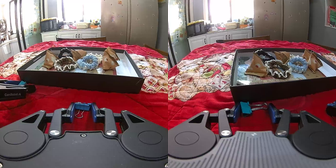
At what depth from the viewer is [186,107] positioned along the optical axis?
0.17 metres

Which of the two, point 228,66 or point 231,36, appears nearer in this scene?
point 228,66

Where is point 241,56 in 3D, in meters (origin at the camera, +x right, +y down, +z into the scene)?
(-0.037, -0.098, 0.333)

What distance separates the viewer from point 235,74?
0.749 feet

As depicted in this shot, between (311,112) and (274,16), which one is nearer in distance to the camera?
(311,112)

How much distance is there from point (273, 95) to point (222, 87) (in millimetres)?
117

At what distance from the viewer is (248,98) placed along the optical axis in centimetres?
17.0

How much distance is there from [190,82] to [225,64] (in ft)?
0.44

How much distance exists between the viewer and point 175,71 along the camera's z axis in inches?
11.50

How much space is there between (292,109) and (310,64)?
0.18 m

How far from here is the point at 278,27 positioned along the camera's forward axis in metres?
1.22

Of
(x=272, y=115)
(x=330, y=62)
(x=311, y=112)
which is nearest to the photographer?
(x=272, y=115)

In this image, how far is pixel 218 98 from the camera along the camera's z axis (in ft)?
0.61

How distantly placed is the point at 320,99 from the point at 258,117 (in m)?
0.14

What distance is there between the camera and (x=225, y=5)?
1572mm

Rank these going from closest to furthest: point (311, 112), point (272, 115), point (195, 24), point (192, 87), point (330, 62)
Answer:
point (272, 115)
point (311, 112)
point (192, 87)
point (330, 62)
point (195, 24)

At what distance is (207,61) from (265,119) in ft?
1.07

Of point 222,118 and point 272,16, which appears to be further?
point 272,16

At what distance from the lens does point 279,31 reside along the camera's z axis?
125.2cm

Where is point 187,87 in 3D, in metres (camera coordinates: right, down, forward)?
(-0.174, 0.011, 0.216)

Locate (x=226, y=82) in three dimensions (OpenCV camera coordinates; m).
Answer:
(-0.063, -0.004, 0.232)

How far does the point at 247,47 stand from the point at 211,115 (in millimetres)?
434

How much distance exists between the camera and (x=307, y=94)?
18.3 cm
